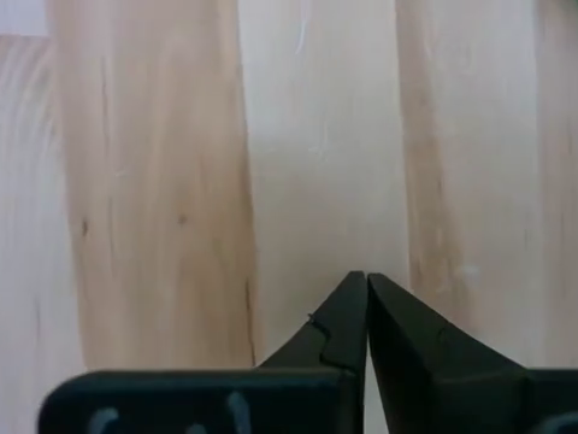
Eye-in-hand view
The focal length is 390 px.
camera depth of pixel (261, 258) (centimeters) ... 10.3
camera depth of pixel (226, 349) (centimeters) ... 10.1
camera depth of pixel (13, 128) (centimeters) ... 9.2
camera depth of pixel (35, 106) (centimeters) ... 9.2
